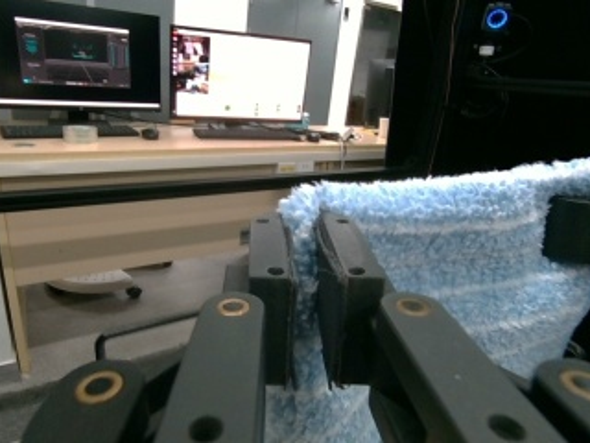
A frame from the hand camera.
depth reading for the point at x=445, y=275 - 0.15 m
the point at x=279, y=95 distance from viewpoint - 1.77 m
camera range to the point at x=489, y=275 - 0.16 m
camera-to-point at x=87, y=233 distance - 1.21 m
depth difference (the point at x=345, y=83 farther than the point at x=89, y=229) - 4.73 m
